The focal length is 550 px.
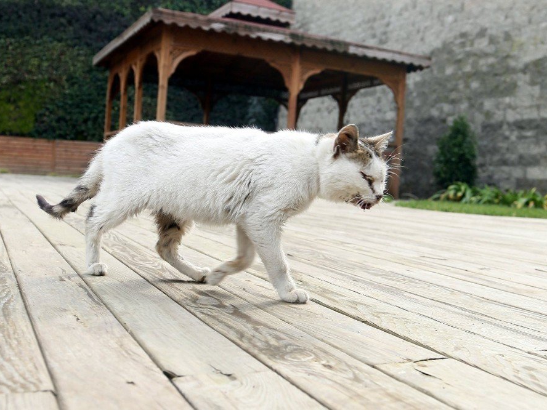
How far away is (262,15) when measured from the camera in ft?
38.0

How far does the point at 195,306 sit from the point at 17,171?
12134 mm

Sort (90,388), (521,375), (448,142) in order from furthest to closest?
(448,142) > (521,375) > (90,388)

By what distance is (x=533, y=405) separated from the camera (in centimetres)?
116

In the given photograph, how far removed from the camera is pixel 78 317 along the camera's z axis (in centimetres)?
163

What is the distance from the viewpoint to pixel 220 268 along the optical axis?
85.3 inches

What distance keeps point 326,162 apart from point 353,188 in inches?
5.6

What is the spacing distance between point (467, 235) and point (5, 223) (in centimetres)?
349

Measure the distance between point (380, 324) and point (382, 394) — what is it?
0.58 m

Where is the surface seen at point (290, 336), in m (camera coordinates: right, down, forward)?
(0.05, 0.37, 1.57)

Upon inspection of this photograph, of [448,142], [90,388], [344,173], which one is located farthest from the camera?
[448,142]

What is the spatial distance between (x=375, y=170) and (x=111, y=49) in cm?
966

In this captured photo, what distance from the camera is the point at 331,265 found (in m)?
2.81

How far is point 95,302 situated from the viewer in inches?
71.7

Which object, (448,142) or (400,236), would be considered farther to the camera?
(448,142)

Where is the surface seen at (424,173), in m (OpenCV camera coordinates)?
(3.25, -0.68, 12.00)

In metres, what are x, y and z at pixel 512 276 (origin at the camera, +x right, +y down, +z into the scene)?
(1.17, 0.35, 2.73)

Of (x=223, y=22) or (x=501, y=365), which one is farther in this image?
(x=223, y=22)

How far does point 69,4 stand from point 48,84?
199cm

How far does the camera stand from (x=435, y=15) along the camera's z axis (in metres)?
11.7

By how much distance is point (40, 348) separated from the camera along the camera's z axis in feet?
4.32

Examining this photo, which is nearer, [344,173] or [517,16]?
[344,173]

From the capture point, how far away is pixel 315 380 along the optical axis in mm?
1221
